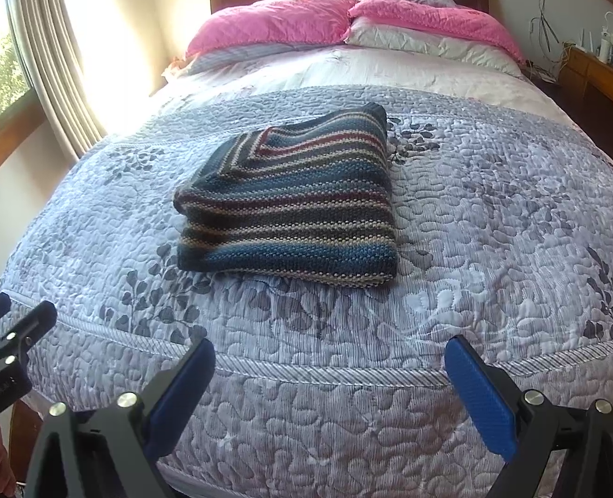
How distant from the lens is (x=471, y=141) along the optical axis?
0.433m

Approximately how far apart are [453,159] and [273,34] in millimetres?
904

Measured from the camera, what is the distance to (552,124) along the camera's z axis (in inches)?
18.65

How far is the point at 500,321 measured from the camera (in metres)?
0.233

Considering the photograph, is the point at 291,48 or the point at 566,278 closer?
the point at 566,278

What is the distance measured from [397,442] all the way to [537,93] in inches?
43.01

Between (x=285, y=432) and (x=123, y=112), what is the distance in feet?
6.773

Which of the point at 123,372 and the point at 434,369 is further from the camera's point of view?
the point at 123,372

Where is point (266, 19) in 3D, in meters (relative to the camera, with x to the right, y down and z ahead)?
(-0.175, -0.887, 0.842)

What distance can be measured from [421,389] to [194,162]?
556mm

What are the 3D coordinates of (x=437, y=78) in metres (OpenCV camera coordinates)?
(0.379, -0.515, 0.681)

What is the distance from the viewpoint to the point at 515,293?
24.3 cm

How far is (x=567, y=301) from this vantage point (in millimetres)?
216

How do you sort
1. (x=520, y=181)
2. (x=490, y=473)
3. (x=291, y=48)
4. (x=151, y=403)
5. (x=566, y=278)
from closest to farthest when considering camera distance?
(x=151, y=403)
(x=490, y=473)
(x=566, y=278)
(x=520, y=181)
(x=291, y=48)

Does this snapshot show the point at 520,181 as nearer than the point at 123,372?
No

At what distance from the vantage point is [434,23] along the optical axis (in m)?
0.731

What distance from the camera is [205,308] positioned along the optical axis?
0.301m

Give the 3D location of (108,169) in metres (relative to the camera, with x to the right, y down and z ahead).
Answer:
(-0.508, -0.204, 0.582)

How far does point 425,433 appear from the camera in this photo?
196 mm

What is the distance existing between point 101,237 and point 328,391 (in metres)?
0.471

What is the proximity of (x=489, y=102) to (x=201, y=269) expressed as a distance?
0.765m

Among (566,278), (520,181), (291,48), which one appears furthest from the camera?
(291,48)

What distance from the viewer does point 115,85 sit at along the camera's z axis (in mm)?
1329
